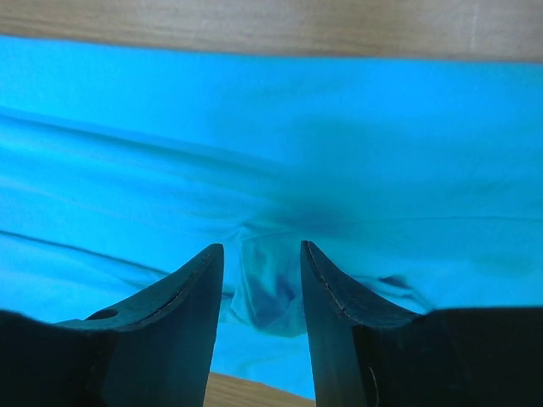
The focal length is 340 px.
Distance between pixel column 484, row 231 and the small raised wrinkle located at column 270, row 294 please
115 mm.
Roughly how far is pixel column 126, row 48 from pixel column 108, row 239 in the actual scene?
126 mm.
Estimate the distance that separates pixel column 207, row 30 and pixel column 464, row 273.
173 mm.
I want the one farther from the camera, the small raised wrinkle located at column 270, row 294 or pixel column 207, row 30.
The small raised wrinkle located at column 270, row 294.
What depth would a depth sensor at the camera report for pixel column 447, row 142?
148 mm.
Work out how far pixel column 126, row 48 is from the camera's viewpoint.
169 mm.
